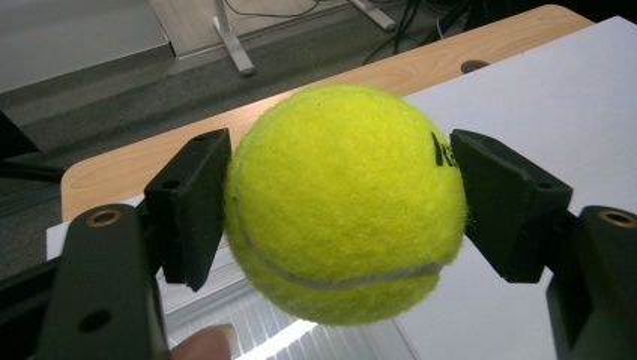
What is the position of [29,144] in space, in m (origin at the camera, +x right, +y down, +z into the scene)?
(-0.928, -0.114, 1.038)

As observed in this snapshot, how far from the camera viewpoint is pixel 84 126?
1.336 metres

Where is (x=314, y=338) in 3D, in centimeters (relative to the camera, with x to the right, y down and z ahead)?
(-0.3, 11.9, 24.4)

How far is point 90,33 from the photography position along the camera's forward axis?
1.457 metres

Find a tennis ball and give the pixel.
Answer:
(341, 203)

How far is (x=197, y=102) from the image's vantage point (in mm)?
1414

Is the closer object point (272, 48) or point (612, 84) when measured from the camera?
point (612, 84)

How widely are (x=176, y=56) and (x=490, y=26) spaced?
1512 millimetres

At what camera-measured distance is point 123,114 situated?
4.504 feet

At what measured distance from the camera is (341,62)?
5.176ft

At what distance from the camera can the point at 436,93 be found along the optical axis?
1.333 feet

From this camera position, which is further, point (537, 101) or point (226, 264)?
point (537, 101)

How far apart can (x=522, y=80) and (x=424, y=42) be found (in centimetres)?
129.8

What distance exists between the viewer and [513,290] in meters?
0.264

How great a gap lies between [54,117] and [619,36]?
70.72 inches

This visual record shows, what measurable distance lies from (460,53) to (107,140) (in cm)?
132.4

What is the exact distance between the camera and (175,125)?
133.4 cm

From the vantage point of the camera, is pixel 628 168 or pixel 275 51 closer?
pixel 628 168
